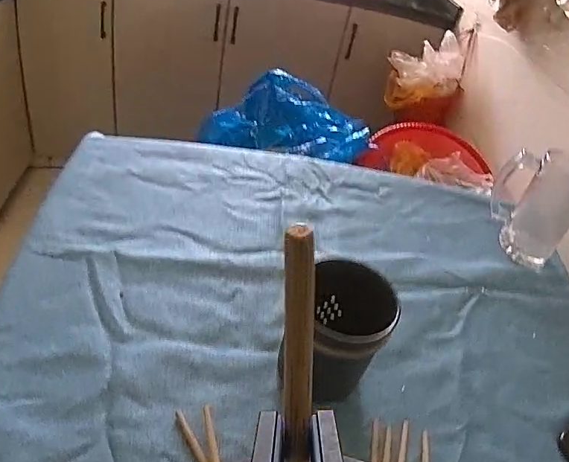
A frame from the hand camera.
**Question:** Can you tell how far the point at (541, 95) is from the camera? Give it in cm.
**Answer:** ~86.3 centimeters

**Question:** I need to know: is the point at (14, 159) over 80 centimeters from the camera?
**Answer:** Yes

**Question:** Tell me how far into the scene the point at (65, 227) sits, measured from the camera. Give it in cm.
**Answer:** ~47.1 centimeters

